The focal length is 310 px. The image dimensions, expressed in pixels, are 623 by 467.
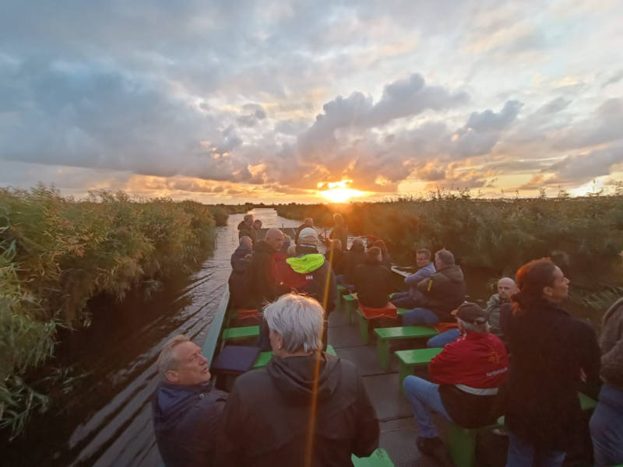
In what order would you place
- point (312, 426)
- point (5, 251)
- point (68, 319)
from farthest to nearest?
1. point (68, 319)
2. point (5, 251)
3. point (312, 426)

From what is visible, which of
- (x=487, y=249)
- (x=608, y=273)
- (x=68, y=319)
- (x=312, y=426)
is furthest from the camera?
(x=487, y=249)

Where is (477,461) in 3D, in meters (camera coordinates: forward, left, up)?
(2.77, -1.47, -2.01)

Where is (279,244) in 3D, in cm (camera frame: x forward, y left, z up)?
(448, 45, -15)

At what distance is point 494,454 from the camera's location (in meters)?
2.81

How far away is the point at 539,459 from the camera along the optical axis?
2.13 meters

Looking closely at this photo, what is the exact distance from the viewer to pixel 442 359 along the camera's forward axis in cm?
248

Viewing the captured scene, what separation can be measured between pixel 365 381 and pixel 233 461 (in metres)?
2.99

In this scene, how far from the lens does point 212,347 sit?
396 cm

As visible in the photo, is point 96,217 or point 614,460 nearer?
point 614,460

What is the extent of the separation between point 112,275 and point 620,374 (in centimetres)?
957

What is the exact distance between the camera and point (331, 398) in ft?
4.29

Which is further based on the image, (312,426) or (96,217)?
(96,217)

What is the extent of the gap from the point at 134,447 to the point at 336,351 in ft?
10.1

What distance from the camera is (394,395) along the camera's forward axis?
3.74 meters

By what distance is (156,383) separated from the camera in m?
5.83

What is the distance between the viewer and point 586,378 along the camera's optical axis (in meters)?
2.04

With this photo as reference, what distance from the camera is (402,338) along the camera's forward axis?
429cm

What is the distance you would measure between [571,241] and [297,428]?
1248 centimetres

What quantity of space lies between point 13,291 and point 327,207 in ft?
144

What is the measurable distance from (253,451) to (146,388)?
5494 millimetres

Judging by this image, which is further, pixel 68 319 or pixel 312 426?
pixel 68 319

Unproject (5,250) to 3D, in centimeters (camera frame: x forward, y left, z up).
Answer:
(511, 498, -27)
